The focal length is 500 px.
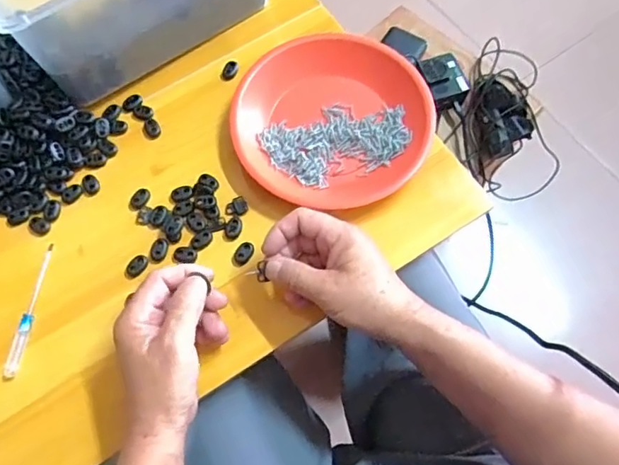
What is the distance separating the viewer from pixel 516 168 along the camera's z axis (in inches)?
35.81

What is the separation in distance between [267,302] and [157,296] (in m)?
0.11

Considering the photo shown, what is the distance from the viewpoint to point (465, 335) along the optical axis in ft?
1.24

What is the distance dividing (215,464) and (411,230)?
0.29 m

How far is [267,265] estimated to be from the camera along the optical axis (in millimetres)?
415

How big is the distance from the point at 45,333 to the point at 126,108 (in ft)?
0.78

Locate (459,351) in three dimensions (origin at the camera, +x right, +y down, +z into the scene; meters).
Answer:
(0.109, 0.087, 0.373)

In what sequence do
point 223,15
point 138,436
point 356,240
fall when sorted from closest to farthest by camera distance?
point 138,436 < point 356,240 < point 223,15

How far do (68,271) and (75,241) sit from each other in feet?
0.10

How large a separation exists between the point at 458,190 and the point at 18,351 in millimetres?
435

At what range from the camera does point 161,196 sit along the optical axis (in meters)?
0.49

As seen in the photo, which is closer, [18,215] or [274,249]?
[274,249]

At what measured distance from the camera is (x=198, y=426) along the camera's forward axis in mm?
460

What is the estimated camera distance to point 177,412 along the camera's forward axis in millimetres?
358

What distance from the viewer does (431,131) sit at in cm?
48.9

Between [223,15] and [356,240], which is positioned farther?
[223,15]

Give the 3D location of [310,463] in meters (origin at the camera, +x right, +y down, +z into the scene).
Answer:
(0.000, 0.220, 0.482)

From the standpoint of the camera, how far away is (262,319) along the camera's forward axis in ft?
1.47

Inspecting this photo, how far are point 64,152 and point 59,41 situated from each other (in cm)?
10.5

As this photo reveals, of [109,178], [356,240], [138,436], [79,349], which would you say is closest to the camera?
[138,436]

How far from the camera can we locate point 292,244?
429mm

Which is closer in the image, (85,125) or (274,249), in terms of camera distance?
(274,249)

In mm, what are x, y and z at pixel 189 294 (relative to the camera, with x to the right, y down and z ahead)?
(-91, 46, 375)
